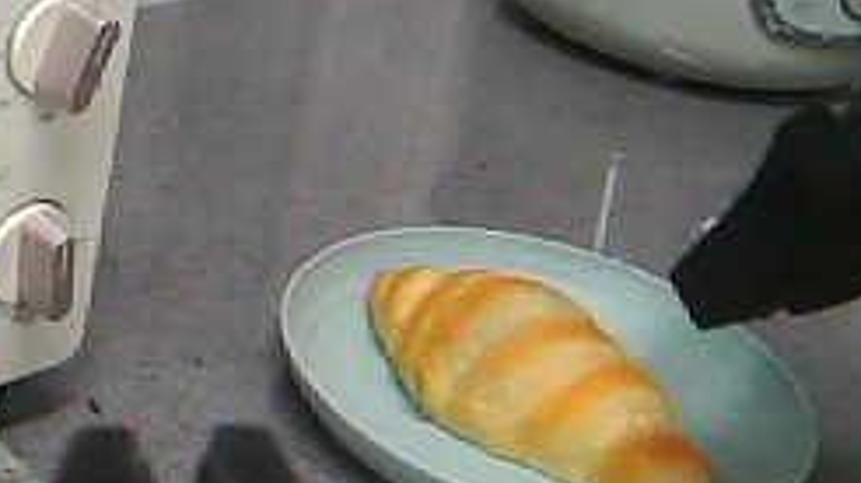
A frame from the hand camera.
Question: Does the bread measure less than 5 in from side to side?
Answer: Yes.

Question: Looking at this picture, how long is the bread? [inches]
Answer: Around 5.6 in.

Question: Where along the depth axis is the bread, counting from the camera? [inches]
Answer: Around 24.6 in.

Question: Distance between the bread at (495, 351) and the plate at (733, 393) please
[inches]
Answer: Around 4.8 in.

